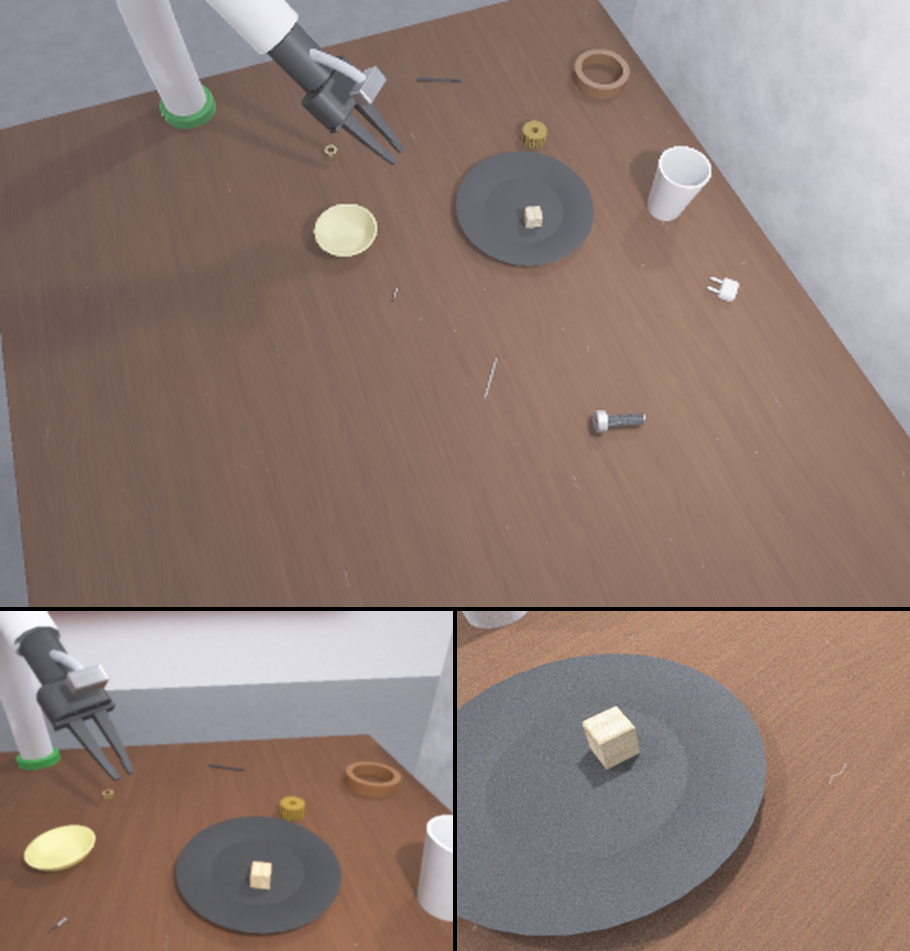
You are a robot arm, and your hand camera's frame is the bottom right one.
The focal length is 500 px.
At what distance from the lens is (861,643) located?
0.394 meters

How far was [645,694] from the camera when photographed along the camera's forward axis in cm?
35.9

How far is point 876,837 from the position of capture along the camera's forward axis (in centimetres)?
27.8

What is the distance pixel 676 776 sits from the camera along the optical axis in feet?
1.027

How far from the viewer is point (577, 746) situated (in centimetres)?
33.7

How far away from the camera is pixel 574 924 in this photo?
24.2cm

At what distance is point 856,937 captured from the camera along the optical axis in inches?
9.49

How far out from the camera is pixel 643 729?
34.3cm

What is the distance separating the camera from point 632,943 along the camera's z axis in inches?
9.77
